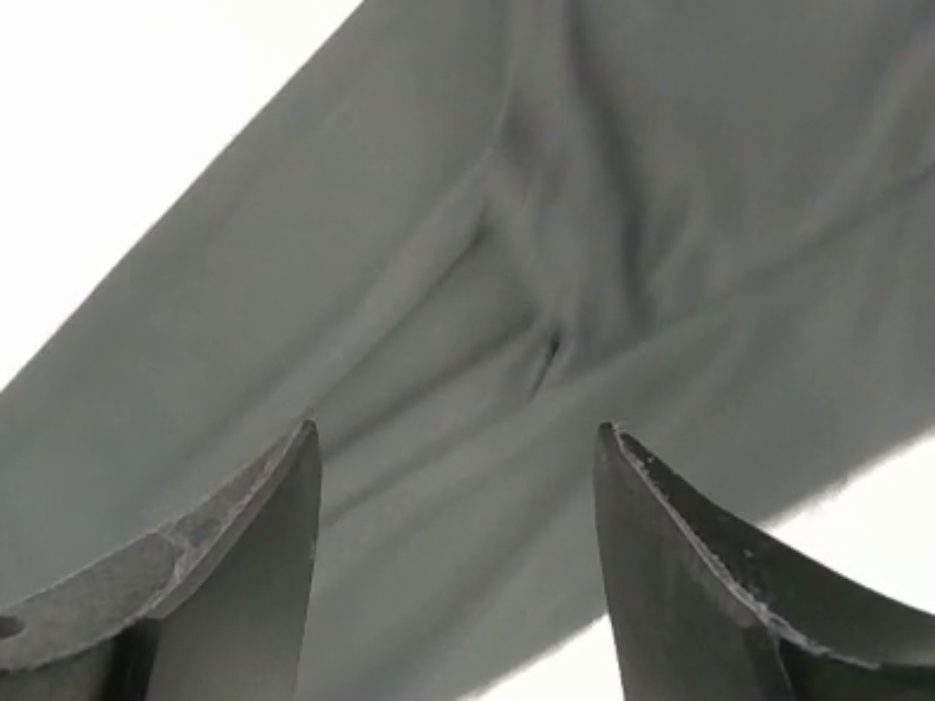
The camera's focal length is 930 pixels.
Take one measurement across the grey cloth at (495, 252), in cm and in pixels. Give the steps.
Physical size ≈ 22.0 cm
Opposite edges: (301, 72), (777, 513)
Size in the image = √((777 - 301)² + (513 - 72)²) = 649 px
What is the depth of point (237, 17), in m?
0.342
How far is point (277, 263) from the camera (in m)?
0.343
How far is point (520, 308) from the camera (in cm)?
30.6
